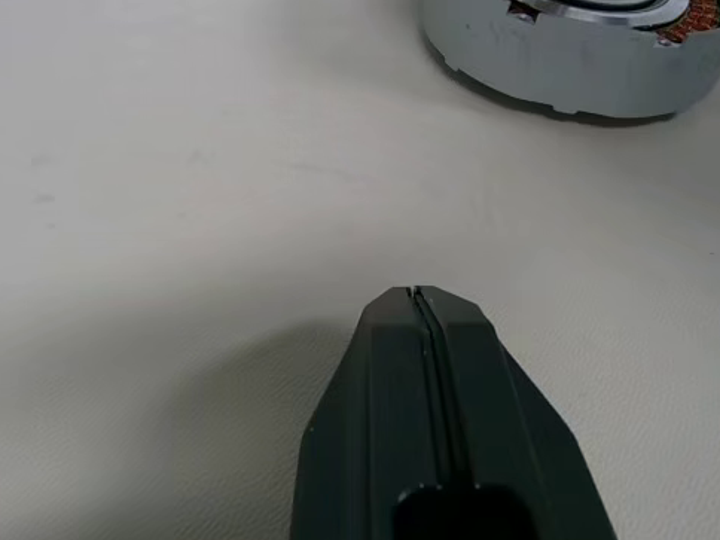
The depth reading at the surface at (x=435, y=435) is 62 mm.
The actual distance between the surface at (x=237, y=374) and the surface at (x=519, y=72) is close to 106 mm.
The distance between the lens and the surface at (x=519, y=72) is 150 mm.
